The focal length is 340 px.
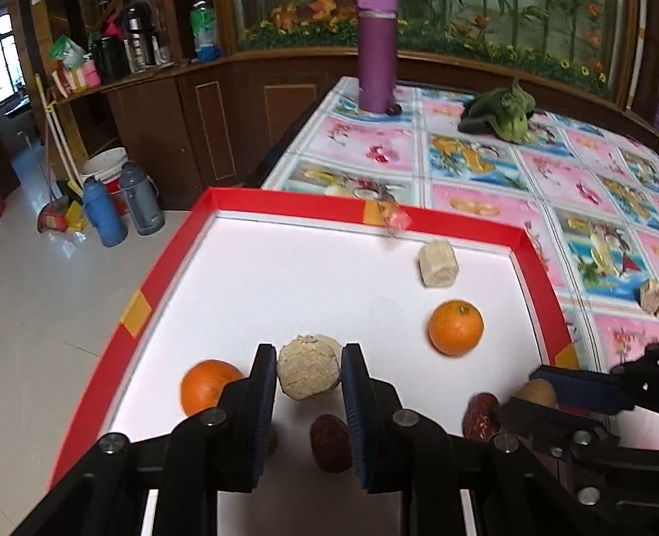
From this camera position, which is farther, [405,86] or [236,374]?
[405,86]

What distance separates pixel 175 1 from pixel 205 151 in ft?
2.368

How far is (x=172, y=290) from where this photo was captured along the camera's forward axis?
0.202 metres

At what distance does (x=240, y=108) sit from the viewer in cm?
129.3

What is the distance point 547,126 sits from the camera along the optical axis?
1.565 feet

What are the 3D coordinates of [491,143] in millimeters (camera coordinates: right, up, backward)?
(232, 175, -412)

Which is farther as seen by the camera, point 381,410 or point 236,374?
point 236,374

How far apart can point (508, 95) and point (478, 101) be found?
1.86 inches

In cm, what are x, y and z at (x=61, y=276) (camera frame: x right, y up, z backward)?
(-129.8, -4.0, -124.0)

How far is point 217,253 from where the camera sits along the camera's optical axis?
0.232 meters

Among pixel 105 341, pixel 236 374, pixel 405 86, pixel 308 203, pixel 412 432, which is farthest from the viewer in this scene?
pixel 105 341

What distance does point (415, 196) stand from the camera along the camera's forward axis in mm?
311

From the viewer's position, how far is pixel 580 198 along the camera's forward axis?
0.322 meters

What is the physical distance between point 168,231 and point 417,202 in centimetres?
143.2

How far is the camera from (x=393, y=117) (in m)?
0.465

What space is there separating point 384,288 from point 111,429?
0.186m

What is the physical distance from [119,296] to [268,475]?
132.2 centimetres

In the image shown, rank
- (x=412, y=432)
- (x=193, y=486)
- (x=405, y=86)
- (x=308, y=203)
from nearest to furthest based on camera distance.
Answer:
(x=193, y=486) < (x=412, y=432) < (x=308, y=203) < (x=405, y=86)

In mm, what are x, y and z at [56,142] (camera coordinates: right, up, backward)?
(-1468, 698, -1271)

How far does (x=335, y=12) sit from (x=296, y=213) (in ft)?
3.906

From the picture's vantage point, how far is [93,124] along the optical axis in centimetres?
143.2

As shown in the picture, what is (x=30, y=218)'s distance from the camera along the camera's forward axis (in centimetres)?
164.5
